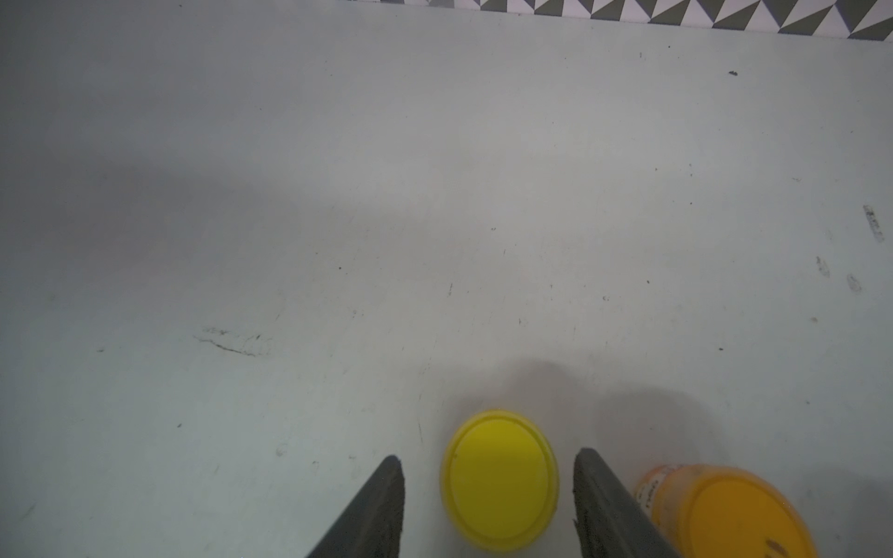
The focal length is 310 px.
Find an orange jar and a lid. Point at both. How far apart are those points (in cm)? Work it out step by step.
Orange jar: at (725, 512), depth ≈ 8.7 cm
Lid: at (500, 477), depth ≈ 9.3 cm
Gap across the image ≈ 6.3 cm
Depth gap = 9.3 - 8.7 = 0.6 cm
Distance = √(gap across the image² + depth gap²) = √(6.3² + 0.6²) = 6.3 cm
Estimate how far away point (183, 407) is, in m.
0.134
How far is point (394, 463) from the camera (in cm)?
8.9
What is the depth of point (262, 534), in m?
0.113
